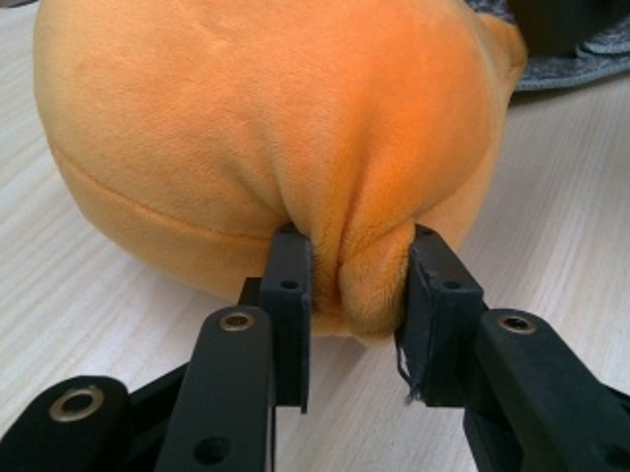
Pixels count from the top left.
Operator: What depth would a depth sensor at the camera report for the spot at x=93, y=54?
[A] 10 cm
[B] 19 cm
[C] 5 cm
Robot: A
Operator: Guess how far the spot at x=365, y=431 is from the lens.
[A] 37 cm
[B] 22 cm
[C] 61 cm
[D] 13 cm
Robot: D
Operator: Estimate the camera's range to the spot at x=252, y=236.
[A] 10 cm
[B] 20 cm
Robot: A
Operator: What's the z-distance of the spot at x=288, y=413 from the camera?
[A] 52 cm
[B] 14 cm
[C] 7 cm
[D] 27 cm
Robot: B
